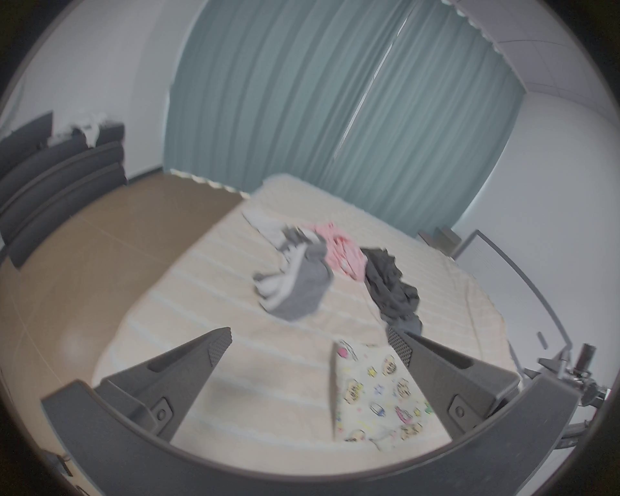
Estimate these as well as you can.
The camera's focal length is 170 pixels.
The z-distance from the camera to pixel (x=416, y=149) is 1.27 m.
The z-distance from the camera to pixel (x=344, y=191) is 1.56 m.
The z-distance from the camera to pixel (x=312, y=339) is 0.35 m.
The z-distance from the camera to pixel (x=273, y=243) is 0.54 m.
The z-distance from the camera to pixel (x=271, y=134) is 1.29 m.
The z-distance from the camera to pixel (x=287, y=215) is 0.72 m.
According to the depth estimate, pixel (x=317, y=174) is 1.46 m from the camera.
